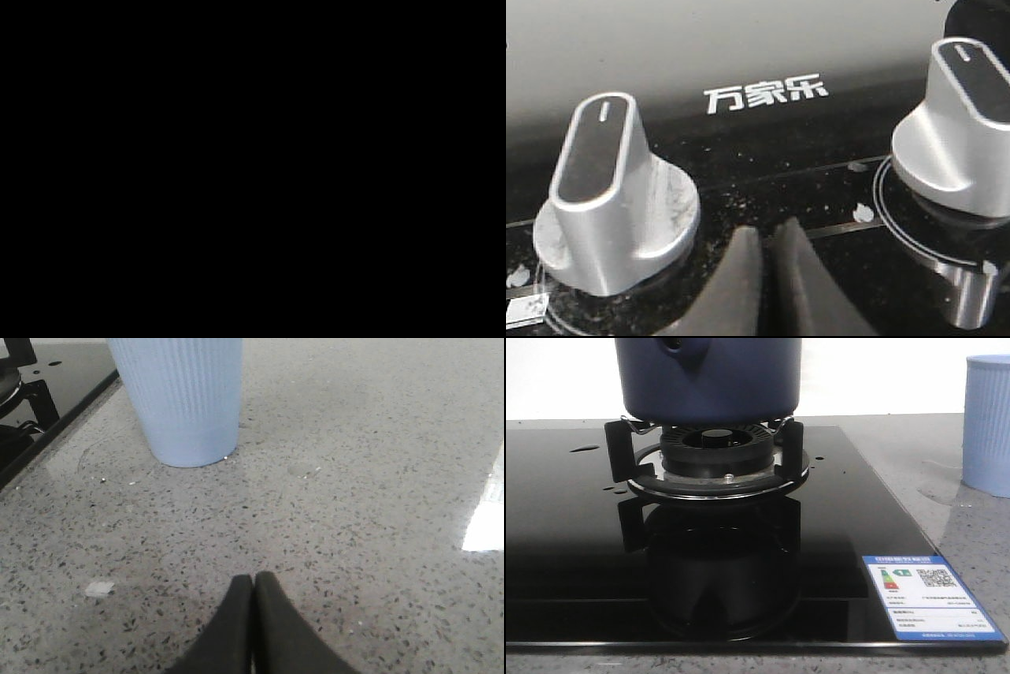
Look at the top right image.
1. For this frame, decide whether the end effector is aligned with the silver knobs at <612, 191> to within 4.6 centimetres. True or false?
true
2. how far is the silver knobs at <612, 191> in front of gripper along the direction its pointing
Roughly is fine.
around 2 centimetres
